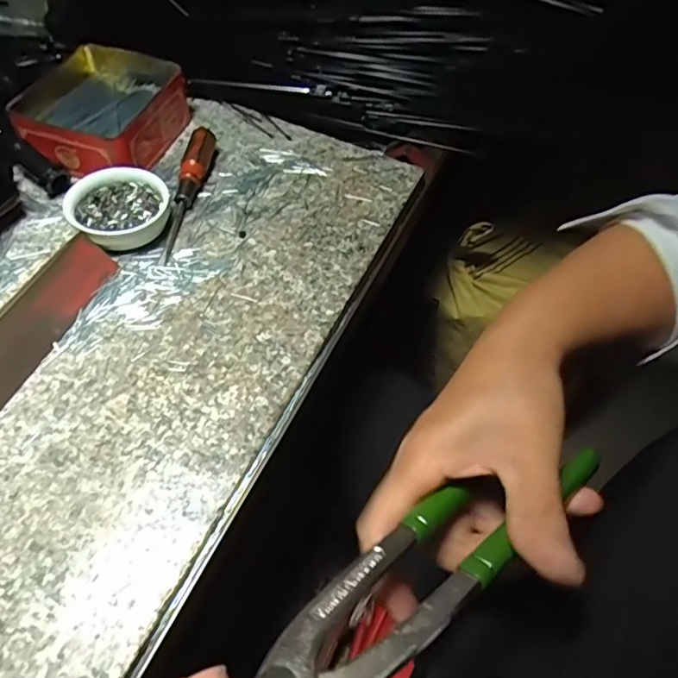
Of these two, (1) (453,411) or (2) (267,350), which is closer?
(1) (453,411)

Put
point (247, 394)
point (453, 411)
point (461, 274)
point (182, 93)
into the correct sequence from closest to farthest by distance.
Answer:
point (453, 411) → point (247, 394) → point (182, 93) → point (461, 274)

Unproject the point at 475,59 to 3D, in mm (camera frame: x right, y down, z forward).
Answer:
(129, -264, 508)

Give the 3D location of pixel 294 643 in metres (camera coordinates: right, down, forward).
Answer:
(-0.014, 0.098, 0.173)

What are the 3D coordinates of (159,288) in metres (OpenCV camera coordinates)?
(-0.129, -0.036, 0.386)

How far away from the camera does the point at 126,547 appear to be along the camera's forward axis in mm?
283

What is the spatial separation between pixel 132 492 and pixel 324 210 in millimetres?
266

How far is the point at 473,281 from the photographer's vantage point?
0.70 meters

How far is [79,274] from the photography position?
1.221 ft

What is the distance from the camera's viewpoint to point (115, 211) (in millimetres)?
416

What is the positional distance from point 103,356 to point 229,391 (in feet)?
0.29

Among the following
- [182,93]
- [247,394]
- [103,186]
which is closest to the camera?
[247,394]

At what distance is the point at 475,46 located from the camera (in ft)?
1.65

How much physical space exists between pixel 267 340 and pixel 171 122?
24.7 cm

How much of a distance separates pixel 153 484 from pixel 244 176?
280 millimetres

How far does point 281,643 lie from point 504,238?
706 millimetres

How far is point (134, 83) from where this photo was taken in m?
0.50

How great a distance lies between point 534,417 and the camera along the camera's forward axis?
0.23m

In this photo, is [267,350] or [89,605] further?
[267,350]

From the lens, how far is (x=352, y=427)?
0.48 metres

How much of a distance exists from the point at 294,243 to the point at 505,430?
25.2cm

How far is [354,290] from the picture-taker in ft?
1.32

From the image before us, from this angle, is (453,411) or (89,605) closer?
(453,411)
